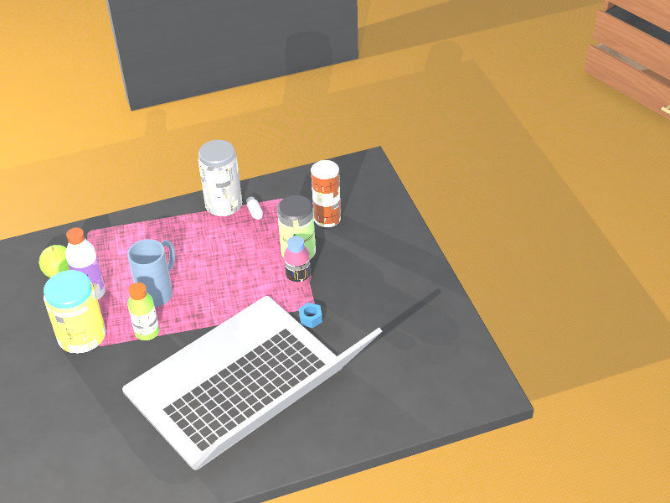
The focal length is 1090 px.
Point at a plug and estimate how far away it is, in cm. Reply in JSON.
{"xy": [254, 208], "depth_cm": 214.3}
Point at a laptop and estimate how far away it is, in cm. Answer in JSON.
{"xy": [234, 380], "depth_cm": 185.8}
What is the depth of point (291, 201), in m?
2.006
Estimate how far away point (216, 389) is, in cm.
184.6
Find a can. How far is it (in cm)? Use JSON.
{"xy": [296, 221], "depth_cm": 198.1}
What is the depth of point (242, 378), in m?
1.862
